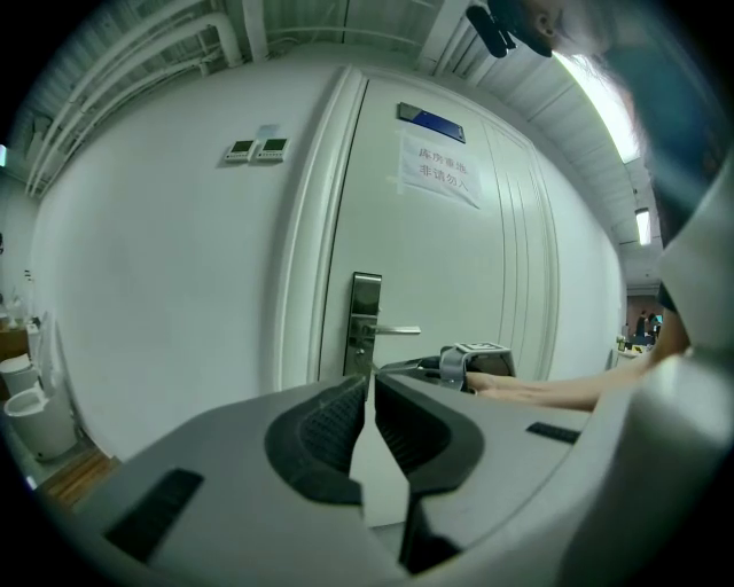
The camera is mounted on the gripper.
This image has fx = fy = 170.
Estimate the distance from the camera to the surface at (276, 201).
39.2 cm

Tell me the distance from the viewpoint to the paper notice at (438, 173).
47.7 cm

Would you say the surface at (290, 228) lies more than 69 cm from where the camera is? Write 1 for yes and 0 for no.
0

